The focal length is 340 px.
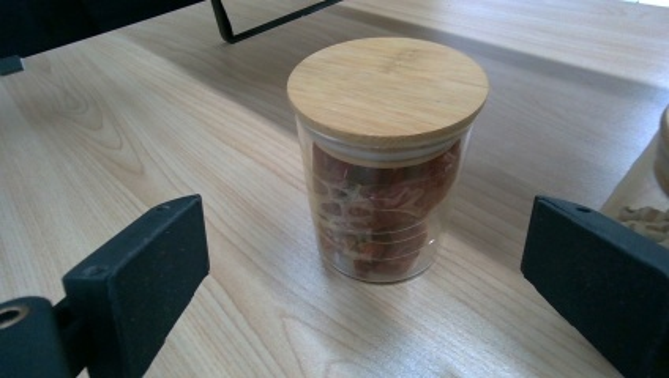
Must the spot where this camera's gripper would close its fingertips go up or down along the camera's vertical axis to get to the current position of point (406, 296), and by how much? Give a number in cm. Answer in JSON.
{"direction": "down", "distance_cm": 3.8}

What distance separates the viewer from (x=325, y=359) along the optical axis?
12.7 centimetres

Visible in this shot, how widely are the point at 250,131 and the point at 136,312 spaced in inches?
7.33

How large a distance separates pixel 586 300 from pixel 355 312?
0.08 m

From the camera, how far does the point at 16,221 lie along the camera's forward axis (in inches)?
7.65

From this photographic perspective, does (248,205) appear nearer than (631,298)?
No

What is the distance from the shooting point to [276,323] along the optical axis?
0.14 metres

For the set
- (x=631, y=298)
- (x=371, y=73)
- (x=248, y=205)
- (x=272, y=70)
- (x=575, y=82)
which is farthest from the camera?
(x=272, y=70)

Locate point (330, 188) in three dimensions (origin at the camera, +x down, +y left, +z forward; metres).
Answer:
(0.000, 0.001, 0.114)

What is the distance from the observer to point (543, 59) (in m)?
0.29

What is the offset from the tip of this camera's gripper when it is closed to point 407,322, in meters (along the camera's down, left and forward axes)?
(0.045, -0.020, 0.021)

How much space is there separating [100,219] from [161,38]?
0.888 ft

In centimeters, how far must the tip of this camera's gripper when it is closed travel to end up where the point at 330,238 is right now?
3.0

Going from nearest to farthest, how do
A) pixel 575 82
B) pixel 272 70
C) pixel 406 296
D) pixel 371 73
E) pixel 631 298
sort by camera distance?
pixel 631 298
pixel 371 73
pixel 406 296
pixel 575 82
pixel 272 70

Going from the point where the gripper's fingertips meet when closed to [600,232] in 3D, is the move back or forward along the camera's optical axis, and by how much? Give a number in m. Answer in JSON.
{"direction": "back", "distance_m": 0.041}

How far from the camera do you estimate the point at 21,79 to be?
32.8 centimetres

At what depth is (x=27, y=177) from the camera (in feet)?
0.73

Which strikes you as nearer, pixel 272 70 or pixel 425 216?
pixel 425 216

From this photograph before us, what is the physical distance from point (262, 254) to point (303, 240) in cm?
2.0

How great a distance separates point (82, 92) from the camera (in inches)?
11.81

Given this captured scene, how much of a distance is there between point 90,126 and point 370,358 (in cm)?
26.3

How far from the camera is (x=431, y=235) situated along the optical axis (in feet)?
0.44

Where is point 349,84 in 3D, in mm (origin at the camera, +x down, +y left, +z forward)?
(-33, -5, 109)

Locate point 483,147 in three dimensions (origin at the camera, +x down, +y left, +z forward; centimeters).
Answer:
(-2.5, -9.0, 20.7)

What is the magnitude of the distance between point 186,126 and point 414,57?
0.611 ft

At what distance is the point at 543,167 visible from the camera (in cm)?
19.0
